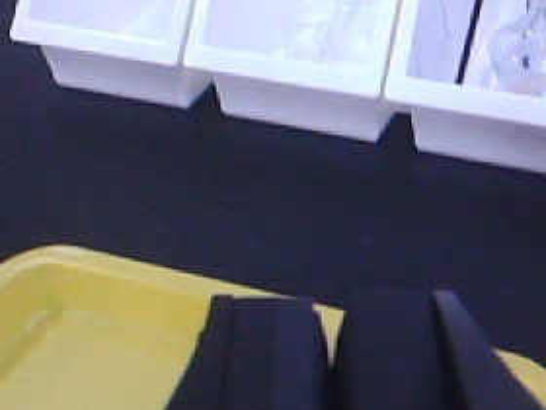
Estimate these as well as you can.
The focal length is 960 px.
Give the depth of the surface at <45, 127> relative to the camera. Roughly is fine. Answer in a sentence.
The surface at <45, 127> lies at roughly 30 inches from the camera.
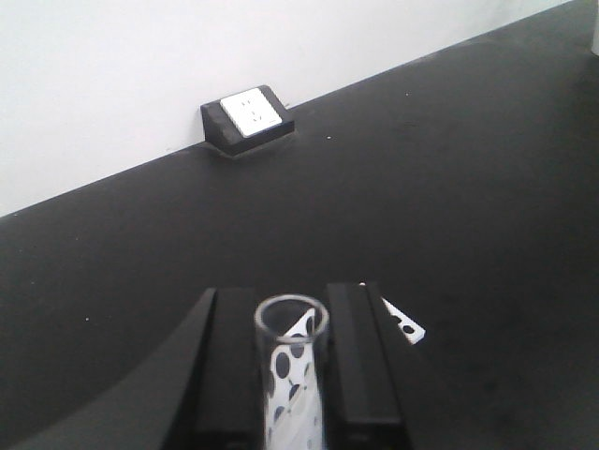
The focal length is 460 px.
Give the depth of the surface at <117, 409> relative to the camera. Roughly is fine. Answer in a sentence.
The surface at <117, 409> lies at roughly 3 inches from the camera.
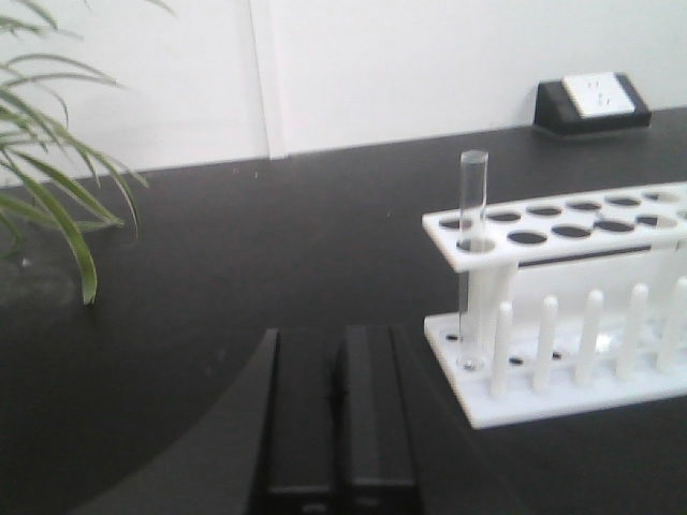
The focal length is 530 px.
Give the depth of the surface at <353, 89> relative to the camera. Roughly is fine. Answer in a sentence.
The surface at <353, 89> lies at roughly 32 inches from the camera.
